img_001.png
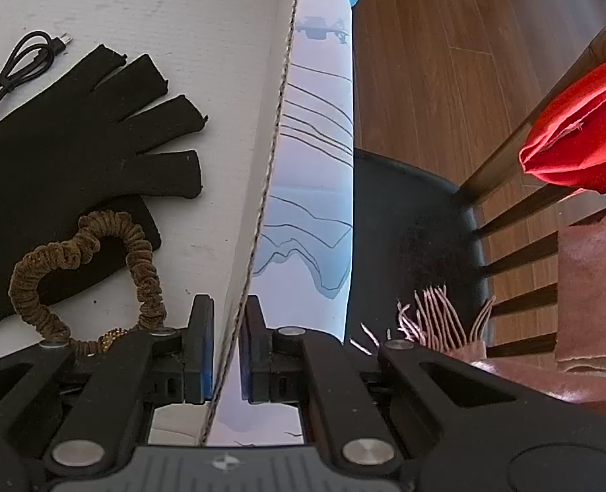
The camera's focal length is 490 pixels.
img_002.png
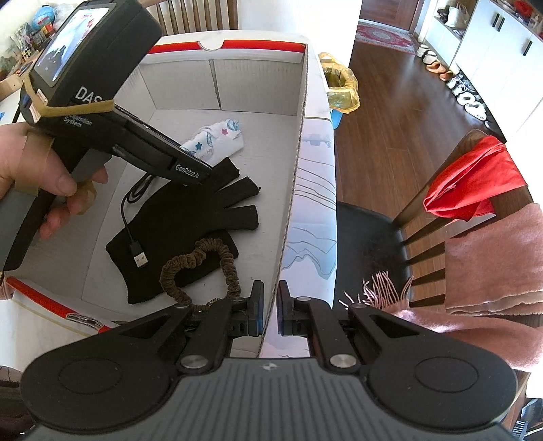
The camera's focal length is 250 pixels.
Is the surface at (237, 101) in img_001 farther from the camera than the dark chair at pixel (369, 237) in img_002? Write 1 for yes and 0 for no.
0

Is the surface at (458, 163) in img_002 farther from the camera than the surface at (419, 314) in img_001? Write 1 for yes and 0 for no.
0

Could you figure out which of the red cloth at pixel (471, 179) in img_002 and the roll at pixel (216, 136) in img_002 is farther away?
the red cloth

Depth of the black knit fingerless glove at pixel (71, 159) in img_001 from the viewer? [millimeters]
roughly 220 millimeters

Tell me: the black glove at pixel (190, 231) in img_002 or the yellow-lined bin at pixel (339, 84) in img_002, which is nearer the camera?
the black glove

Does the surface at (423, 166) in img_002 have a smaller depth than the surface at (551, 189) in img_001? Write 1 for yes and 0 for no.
0

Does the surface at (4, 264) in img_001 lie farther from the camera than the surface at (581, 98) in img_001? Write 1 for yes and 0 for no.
0

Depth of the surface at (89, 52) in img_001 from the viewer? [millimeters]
roughly 241 millimeters

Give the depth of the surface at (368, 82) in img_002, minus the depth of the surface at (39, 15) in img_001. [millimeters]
1186 millimeters

